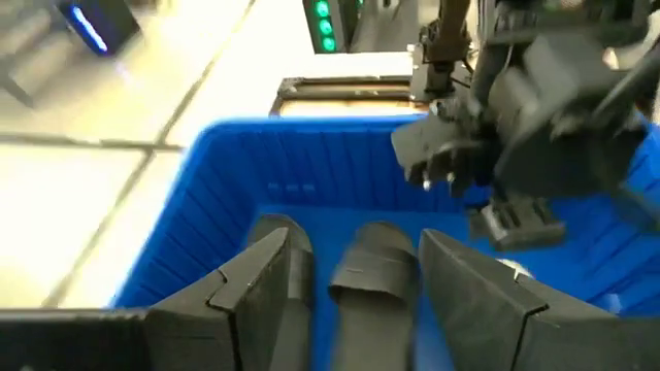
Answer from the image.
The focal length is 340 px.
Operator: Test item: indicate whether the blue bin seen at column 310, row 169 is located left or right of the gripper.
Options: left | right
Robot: left
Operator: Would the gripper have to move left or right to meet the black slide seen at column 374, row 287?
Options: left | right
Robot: right
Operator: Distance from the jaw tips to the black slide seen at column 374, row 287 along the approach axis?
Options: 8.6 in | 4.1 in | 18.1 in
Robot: 8.6 in
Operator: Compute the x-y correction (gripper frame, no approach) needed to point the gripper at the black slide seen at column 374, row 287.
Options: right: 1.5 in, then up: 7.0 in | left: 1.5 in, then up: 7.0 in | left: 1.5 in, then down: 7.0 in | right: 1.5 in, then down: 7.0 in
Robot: right: 1.5 in, then down: 7.0 in
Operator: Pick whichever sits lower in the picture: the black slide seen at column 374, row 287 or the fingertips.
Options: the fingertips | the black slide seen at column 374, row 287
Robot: the black slide seen at column 374, row 287
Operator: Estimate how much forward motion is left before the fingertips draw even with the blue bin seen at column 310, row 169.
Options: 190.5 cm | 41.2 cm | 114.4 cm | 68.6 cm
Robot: 41.2 cm
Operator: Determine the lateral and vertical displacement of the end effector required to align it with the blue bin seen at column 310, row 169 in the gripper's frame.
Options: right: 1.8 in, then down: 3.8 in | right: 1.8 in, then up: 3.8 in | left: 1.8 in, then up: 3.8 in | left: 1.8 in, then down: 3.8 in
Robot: left: 1.8 in, then down: 3.8 in
